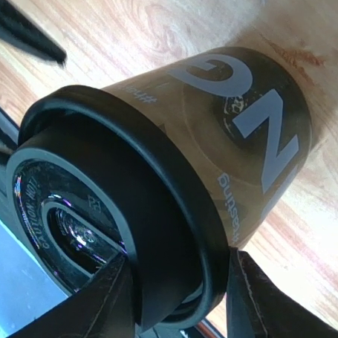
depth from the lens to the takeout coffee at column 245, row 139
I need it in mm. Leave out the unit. 157
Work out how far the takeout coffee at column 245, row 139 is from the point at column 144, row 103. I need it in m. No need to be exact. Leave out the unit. 0.04
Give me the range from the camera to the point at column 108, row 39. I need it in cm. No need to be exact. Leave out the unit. 26
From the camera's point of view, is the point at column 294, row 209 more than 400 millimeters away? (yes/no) No.
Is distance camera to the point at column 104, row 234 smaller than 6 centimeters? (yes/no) No.
